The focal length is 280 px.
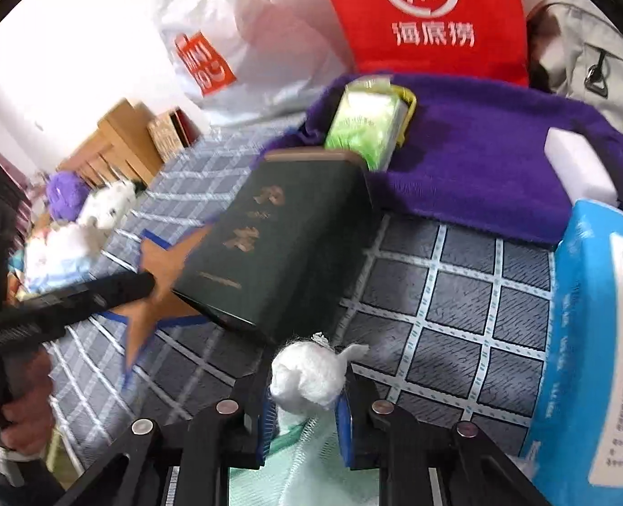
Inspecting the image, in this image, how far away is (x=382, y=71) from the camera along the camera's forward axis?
0.286 metres

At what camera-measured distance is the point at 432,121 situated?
25.1 centimetres

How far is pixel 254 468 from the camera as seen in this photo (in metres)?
0.060

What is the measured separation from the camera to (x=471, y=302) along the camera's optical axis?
0.144 meters

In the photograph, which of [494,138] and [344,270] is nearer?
[344,270]

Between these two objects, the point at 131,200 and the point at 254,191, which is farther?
the point at 131,200

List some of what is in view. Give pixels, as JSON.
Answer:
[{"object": "pale green mesh bag", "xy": [306, 375]}, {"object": "blue tissue pack", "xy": [607, 350]}]

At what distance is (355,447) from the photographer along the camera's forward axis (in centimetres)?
6.2

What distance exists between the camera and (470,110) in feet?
0.808

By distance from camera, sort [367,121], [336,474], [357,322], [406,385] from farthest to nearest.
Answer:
1. [367,121]
2. [357,322]
3. [406,385]
4. [336,474]

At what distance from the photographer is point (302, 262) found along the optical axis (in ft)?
0.417

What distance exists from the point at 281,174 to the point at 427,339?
0.426 ft

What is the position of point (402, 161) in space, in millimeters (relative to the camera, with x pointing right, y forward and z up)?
(77, 222, 79)

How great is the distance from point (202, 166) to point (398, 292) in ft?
1.026

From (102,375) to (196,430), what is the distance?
23.6 centimetres

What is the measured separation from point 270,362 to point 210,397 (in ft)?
0.302

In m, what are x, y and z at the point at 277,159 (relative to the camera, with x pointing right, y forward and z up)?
(-0.023, 0.182, 0.064)

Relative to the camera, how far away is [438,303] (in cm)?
15.1
